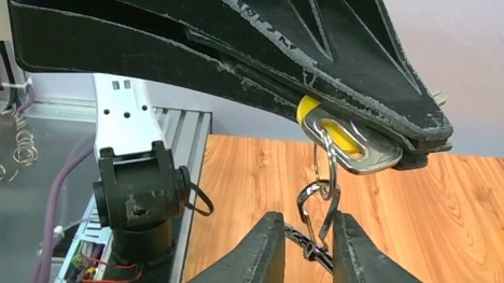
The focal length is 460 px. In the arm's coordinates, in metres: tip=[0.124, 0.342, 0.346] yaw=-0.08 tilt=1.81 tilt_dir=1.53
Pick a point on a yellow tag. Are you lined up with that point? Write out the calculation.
Yellow tag: at (309, 103)
Going straight down, the gripper lands at: (291, 226)
Offset right in the picture: about -0.001 m
Offset up in the picture: about 0.002 m
Picture right, in the arm's axes = (cos(yaw), sin(yaw)) = (cos(-0.08), sin(-0.08)) = (0.997, -0.080)
Picture up, in the arm's axes = (-sin(yaw), cos(yaw)) = (0.080, 0.997)
Move = offset right * picture right + offset up * picture up = -0.001 * (0.997, -0.080) + 0.002 * (0.080, 0.997) = (-0.001, 0.002) m
Goal = tip + move = (0.124, 0.342) + (-0.001, 0.002) = (0.123, 0.344) m
Length of the move = sqrt((-0.001)^2 + 0.002^2) = 0.002 m
Lined up (within 0.02 m)? 0.002 < 0.02, so yes
